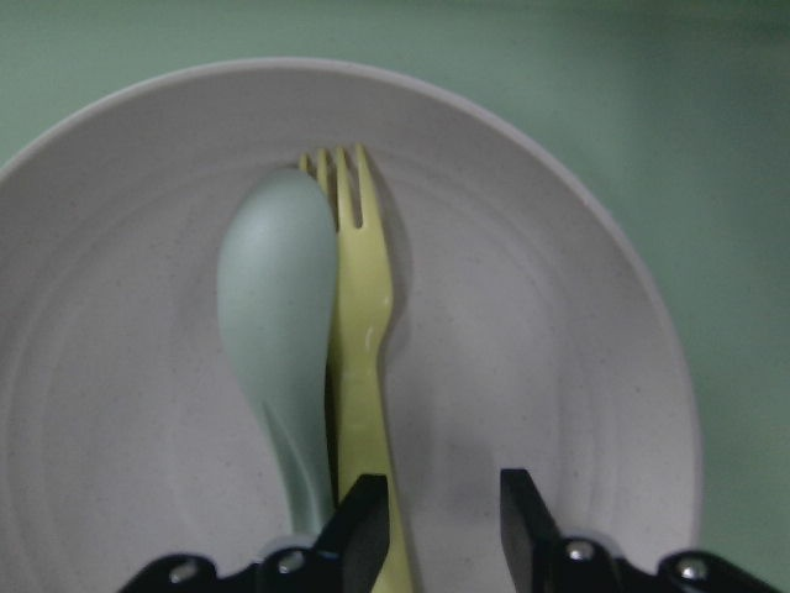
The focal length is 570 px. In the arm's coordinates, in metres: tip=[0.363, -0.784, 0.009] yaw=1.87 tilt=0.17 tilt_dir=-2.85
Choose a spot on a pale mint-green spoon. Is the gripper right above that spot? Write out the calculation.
Pale mint-green spoon: at (278, 256)
Where the gripper would land: (439, 500)
Gap right in the picture: about -0.041 m
Gap up in the picture: about 0.069 m
Picture right, in the arm's axes = (cos(yaw), sin(yaw)) = (cos(1.87), sin(1.87)) = (-0.295, 0.956)
Picture up, in the arm's axes = (-sin(yaw), cos(yaw)) = (-0.956, -0.295)
Move = gap right * picture right + gap up * picture up = -0.041 * (-0.295, 0.956) + 0.069 * (-0.956, -0.295) = (-0.054, -0.060) m
Target = tip + move = (0.363, -0.784) + (-0.054, -0.060) = (0.309, -0.844) m
Distance to move = sqrt((-0.054)^2 + (-0.060)^2) = 0.081 m
Lined up (within 0.02 m)? 0.081 >= 0.02, so no
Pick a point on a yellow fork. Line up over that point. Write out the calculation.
Yellow fork: at (363, 302)
Where the gripper would land: (439, 500)
Gap right in the picture: about -0.020 m
Gap up in the picture: about 0.057 m
Picture right, in the arm's axes = (cos(yaw), sin(yaw)) = (cos(1.87), sin(1.87)) = (-0.295, 0.956)
Picture up, in the arm's axes = (-sin(yaw), cos(yaw)) = (-0.956, -0.295)
Move = gap right * picture right + gap up * picture up = -0.020 * (-0.295, 0.956) + 0.057 * (-0.956, -0.295) = (-0.049, -0.036) m
Target = tip + move = (0.363, -0.784) + (-0.049, -0.036) = (0.314, -0.820) m
Distance to move = sqrt((-0.049)^2 + (-0.036)^2) = 0.061 m
Already lined up (within 0.02 m)? 0.061 >= 0.02, so no
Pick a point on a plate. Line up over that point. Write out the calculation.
Plate: at (533, 355)
Where the gripper would land: (439, 500)
Gap right in the picture: about 0.028 m
Gap up in the picture: about 0.040 m
Picture right, in the arm's axes = (cos(yaw), sin(yaw)) = (cos(1.87), sin(1.87)) = (-0.295, 0.956)
Picture up, in the arm's axes = (-sin(yaw), cos(yaw)) = (-0.956, -0.295)
Move = gap right * picture right + gap up * picture up = 0.028 * (-0.295, 0.956) + 0.040 * (-0.956, -0.295) = (-0.046, 0.015) m
Target = tip + move = (0.363, -0.784) + (-0.046, 0.015) = (0.317, -0.769) m
Distance to move = sqrt((-0.046)^2 + 0.015^2) = 0.048 m
Already lined up (within 0.02 m)? 0.048 >= 0.02, so no
